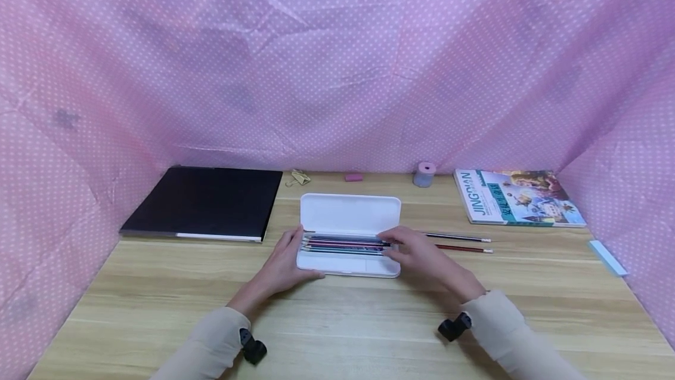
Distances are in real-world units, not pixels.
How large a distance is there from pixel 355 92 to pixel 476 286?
0.42 meters

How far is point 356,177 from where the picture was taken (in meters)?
0.69

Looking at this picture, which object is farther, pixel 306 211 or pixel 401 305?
pixel 306 211

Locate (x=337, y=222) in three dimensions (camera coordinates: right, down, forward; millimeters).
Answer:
(-1, 73, 569)

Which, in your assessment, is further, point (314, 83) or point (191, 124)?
point (191, 124)

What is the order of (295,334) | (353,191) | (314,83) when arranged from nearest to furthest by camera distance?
(295,334) < (314,83) < (353,191)

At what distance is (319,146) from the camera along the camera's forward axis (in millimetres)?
617

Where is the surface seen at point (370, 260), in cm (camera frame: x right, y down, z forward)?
(6.5, 15.4, 54.3)

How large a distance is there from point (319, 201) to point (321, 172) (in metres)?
0.19

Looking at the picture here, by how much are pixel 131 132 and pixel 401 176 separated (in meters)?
0.66

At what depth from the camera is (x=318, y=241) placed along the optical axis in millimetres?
578

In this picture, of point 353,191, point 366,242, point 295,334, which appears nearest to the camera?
point 295,334

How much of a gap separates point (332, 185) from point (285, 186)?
0.12m

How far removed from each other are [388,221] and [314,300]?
0.22m

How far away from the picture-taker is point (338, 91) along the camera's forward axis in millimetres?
532

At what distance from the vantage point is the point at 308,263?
541 millimetres

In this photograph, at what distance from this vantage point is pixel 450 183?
704 millimetres

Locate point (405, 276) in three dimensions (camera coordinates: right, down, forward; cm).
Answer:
(12.8, 18.0, 52.4)

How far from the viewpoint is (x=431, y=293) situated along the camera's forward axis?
0.51 metres

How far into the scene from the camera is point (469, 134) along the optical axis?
2.017 feet

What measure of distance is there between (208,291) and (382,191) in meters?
0.44

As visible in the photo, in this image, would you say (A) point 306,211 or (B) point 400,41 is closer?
(B) point 400,41

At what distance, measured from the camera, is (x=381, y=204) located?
21.99 inches
